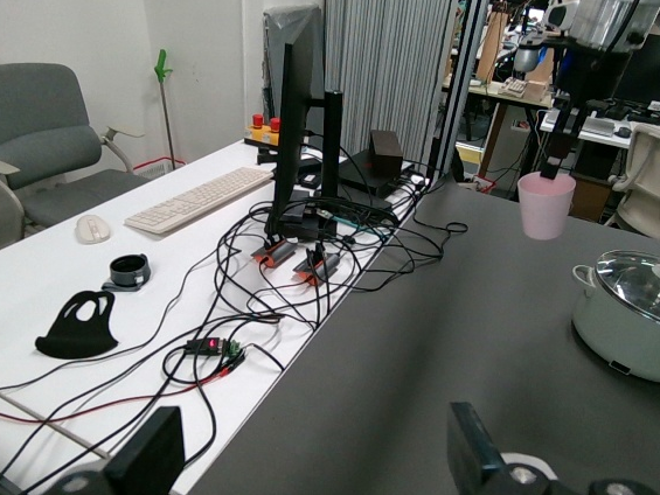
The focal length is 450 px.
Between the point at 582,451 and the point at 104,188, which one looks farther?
the point at 104,188

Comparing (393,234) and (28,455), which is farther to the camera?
(393,234)

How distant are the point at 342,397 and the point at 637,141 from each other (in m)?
1.872

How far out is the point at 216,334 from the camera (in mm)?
816

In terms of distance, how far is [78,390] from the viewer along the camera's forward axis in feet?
2.287

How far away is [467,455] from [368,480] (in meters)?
0.537

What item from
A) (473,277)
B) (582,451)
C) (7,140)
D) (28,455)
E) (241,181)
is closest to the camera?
(28,455)

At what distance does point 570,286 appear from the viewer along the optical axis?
1.012 metres

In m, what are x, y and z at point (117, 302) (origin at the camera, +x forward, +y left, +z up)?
(0.874, 0.406, -0.107)

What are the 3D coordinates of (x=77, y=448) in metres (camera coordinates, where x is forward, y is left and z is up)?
(0.614, 0.343, -0.274)

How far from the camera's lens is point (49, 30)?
2007 mm

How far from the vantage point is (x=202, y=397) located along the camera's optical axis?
69.8cm

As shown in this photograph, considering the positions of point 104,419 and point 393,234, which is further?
point 393,234

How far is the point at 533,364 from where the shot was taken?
79.3cm

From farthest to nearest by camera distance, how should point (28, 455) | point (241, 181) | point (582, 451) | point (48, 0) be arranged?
1. point (48, 0)
2. point (241, 181)
3. point (582, 451)
4. point (28, 455)

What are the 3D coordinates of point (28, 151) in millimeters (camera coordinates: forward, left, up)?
(1811, 1178, 376)

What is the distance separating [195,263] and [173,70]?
187.7 cm

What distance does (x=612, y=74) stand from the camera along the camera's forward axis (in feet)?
1.699

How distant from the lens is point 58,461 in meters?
0.598

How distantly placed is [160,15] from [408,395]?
240.3cm

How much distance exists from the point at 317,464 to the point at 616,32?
2.095ft

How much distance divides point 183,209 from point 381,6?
178.5cm

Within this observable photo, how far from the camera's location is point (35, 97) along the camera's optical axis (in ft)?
6.077
